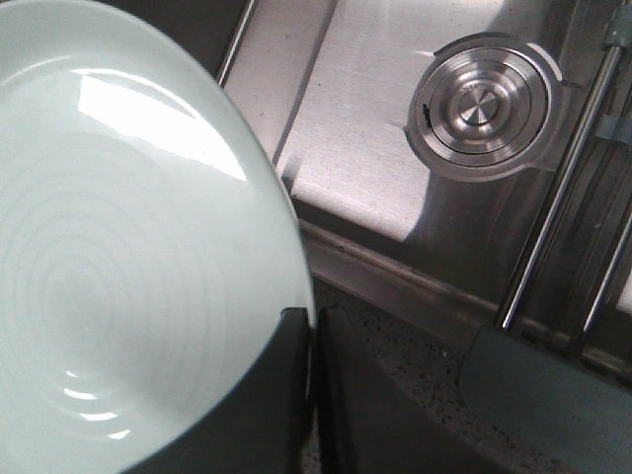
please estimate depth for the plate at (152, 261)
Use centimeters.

Estimated at 14.8 centimeters.

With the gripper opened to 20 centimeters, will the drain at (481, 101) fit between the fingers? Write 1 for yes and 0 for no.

1

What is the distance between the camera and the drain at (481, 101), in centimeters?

Roughly 42.3 centimeters from the viewpoint.

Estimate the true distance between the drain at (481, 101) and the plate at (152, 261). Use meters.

Roughly 0.353 meters in a straight line.

